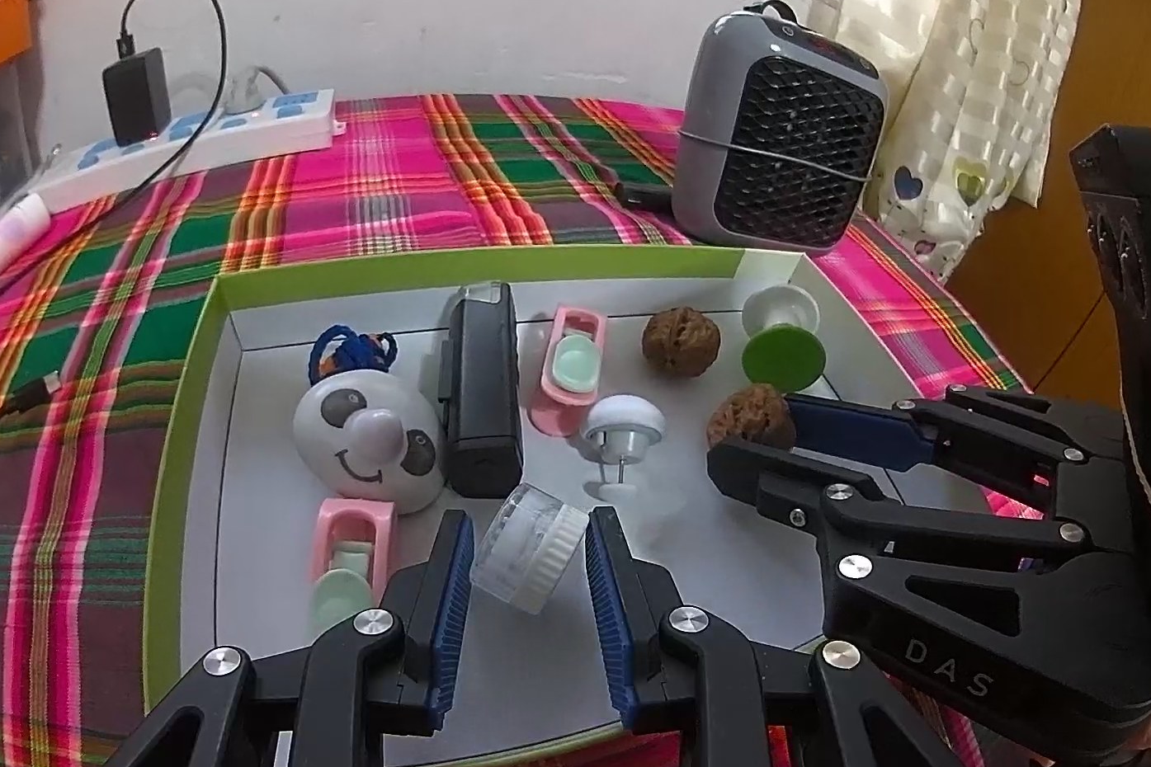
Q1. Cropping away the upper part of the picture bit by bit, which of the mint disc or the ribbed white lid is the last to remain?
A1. the ribbed white lid

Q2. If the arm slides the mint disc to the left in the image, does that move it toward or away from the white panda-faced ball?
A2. toward

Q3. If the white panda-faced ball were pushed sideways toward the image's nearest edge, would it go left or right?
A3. left

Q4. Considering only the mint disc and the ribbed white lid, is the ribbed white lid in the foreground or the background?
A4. the foreground

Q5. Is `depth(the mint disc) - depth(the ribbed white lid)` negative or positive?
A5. positive

